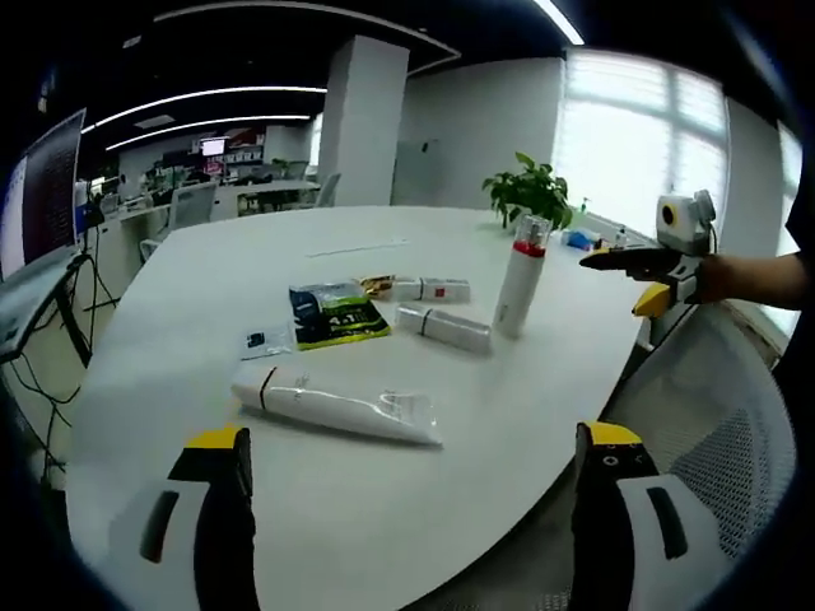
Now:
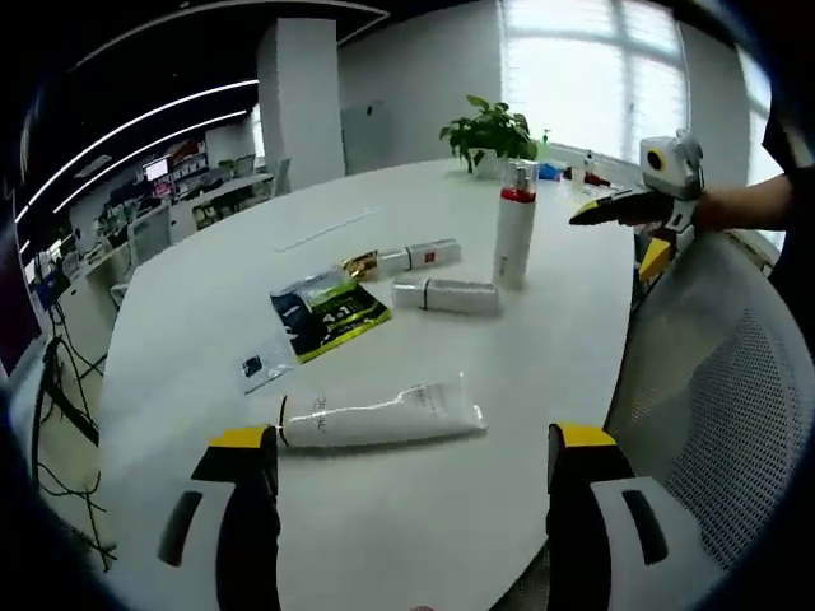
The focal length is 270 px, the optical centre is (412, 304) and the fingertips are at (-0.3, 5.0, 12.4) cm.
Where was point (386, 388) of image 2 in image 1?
[366, 387]
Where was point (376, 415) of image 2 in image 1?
[347, 406]
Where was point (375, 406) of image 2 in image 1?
[349, 399]
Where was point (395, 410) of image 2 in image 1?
[366, 406]
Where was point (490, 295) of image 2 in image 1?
[483, 336]
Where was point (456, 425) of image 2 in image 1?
[417, 434]
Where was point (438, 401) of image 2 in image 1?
[407, 410]
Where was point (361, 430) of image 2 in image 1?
[331, 414]
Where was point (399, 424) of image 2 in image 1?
[366, 419]
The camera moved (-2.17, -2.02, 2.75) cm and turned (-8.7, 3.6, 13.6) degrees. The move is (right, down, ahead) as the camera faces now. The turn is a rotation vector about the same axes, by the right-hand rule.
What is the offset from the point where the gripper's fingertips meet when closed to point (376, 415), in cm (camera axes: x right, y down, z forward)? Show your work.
In image 1: (347, 406)
Lens distortion: small
Corrected for the turn = (347, 406) rotated by (8.7, -3.6, -13.6) degrees = (353, 377)
Shift in y = 377 - 415 = -38 px
Pixels from centre = 377 - 304 = 73 px
Depth = (focal length * move down - pixels from centre * move ahead) / shift = (270 * (-2.02) - 73 * 2.75) / (-38) = (-545.4 - 200.75) / (-38) = -746.15 / (-38) = 19.6 cm
Right of the camera ~ -2.8 cm
Down from the camera ~ 8.6 cm
Offset = (right, down, depth) - fingertips = (-2.8, 8.6, 19.6) - (-0.3, 5.0, 12.4) = (-2.5, 3.6, 7.2) cm
If I closed now, would that point be between the fingertips? no
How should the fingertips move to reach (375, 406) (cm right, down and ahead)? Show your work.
In image 1: (349, 399)
Lens distortion: small
Corrected for the turn = (349, 399) rotated by (8.7, -3.6, -13.6) degrees = (353, 370)
Shift in y = 370 - 406 = -36 px
Pixels from centre = 370 - 304 = 66 px
Depth = (focal length * move down - pixels from centre * move ahead) / shift = (270 * (-2.02) - 66 * 2.75) / (-36) = (-545.4 - 181.5) / (-36) = -726.9 / (-36) = 20.2 cm
Right of the camera ~ -3.0 cm
Down from the camera ~ 8.1 cm
Offset = (right, down, depth) - fingertips = (-3.0, 8.1, 20.2) - (-0.3, 5.0, 12.4) = (-2.7, 3.1, 7.8) cm
If I closed now, would that point be between the fingertips? no
